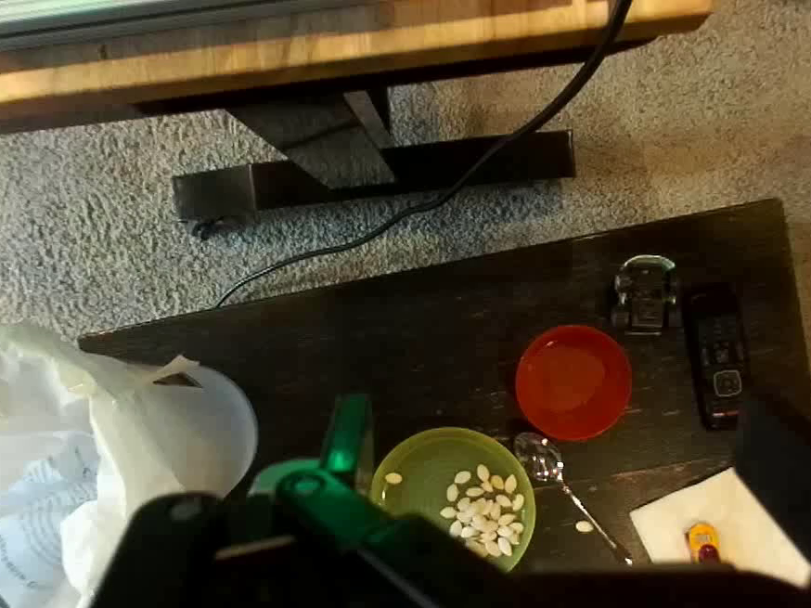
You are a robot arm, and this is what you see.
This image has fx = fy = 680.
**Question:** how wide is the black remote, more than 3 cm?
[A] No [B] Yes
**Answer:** [B] Yes

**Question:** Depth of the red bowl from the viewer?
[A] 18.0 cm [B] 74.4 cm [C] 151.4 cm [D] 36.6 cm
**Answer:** [B] 74.4 cm

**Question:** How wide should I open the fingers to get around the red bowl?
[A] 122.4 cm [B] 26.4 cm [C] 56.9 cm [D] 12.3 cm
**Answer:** [D] 12.3 cm

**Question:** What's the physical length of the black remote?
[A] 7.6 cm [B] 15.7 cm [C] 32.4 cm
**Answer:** [B] 15.7 cm

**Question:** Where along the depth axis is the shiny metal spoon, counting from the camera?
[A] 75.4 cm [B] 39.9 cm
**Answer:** [A] 75.4 cm

